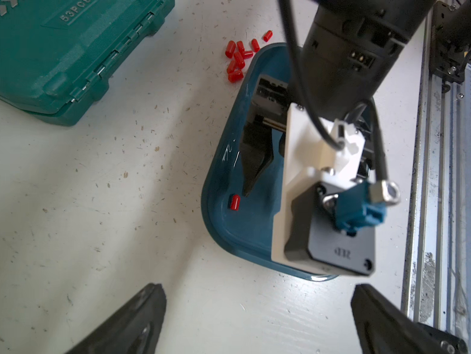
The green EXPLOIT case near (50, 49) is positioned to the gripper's left.
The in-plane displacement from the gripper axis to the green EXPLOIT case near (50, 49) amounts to 21 cm left and 11 cm up.
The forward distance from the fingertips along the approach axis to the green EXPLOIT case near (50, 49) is 17 cm.
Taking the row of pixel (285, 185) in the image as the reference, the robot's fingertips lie below it.
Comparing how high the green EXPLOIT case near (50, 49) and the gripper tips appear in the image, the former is higher.
